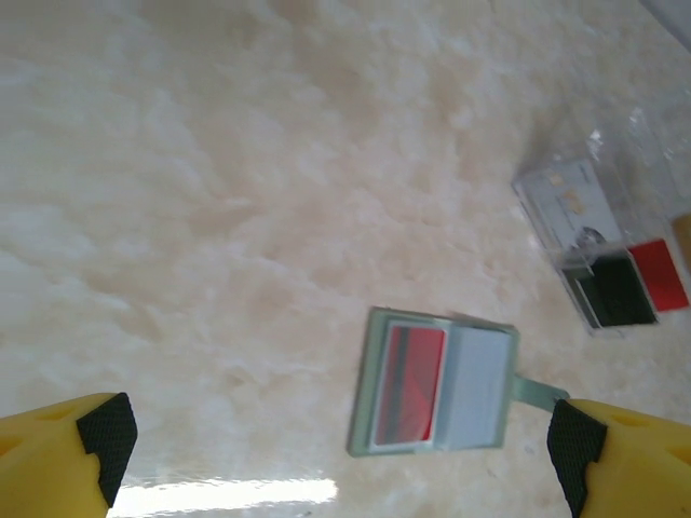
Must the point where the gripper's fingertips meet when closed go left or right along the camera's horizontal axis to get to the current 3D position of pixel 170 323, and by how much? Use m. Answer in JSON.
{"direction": "left", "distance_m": 0.095}

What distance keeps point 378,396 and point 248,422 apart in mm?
92

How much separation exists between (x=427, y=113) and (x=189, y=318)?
0.735 ft

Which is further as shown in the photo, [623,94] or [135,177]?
[623,94]

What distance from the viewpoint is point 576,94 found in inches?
16.13

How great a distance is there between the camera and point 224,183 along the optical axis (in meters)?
0.249

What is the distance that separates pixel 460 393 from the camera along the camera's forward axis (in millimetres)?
338

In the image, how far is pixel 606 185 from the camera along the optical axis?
1.183 ft

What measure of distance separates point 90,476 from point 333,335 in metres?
0.214

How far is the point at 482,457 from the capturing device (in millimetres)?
364

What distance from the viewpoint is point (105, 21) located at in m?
0.216

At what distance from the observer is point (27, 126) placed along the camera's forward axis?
0.202 m

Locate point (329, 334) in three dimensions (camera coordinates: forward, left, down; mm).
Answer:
(287, 6, 48)

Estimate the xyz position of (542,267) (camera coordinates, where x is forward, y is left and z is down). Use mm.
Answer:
(395, -191, 4)

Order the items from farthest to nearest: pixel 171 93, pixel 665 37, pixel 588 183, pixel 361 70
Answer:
1. pixel 665 37
2. pixel 588 183
3. pixel 361 70
4. pixel 171 93

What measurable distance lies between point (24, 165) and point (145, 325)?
97 millimetres

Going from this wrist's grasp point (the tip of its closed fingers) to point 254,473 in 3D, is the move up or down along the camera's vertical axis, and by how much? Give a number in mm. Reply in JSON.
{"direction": "down", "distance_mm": 98}

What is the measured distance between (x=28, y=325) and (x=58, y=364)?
0.95 inches

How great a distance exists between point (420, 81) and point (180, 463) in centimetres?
30.3

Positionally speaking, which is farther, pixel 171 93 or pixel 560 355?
pixel 560 355

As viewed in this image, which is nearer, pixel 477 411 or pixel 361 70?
pixel 361 70

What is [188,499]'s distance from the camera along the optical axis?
0.805ft

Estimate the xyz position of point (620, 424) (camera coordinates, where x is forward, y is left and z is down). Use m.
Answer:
(0.076, -0.051, 0.029)

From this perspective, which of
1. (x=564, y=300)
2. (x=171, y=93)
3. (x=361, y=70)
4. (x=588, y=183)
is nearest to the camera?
(x=171, y=93)

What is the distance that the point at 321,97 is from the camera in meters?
0.277

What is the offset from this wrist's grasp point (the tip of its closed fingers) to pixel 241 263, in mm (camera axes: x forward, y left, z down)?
(162, 59, -34)

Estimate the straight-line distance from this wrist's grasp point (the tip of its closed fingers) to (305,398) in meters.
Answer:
0.195
